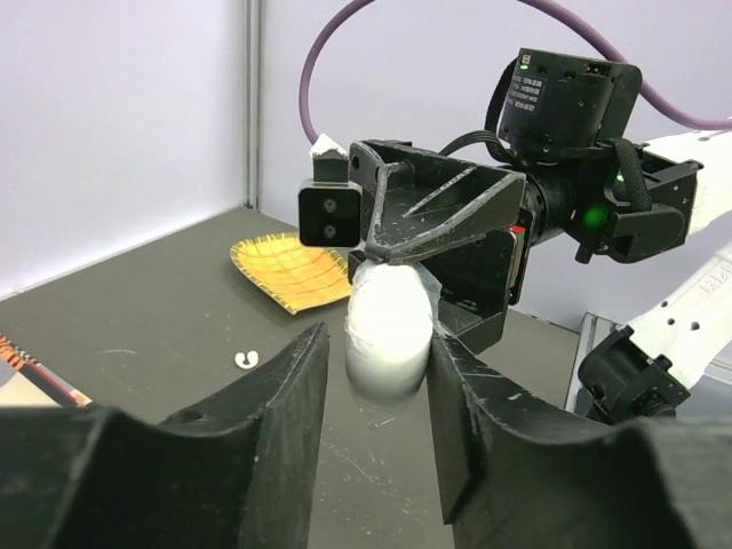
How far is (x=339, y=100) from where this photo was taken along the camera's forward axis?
825 mm

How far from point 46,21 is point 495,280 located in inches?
26.51

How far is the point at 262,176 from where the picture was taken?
38.86 inches

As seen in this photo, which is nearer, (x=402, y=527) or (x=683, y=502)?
(x=683, y=502)

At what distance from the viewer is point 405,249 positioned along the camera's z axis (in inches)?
5.78

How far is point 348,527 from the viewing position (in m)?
0.40

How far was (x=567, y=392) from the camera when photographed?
1.942ft

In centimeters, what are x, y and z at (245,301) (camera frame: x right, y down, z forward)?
(-18.9, 3.9, 66.8)

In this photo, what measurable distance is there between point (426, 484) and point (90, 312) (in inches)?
19.16

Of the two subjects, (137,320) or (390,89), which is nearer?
(137,320)

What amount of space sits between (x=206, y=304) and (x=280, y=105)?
1.500ft

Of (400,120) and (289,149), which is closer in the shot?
(400,120)

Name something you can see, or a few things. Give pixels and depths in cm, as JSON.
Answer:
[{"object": "case", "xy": [389, 326], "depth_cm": 12.6}]

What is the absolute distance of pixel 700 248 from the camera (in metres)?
0.65

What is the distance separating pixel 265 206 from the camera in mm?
1017

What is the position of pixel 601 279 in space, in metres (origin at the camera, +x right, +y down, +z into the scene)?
(0.377, 0.007, 0.731)

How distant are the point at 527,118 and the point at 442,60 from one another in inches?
20.79

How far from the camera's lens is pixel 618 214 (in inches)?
10.49
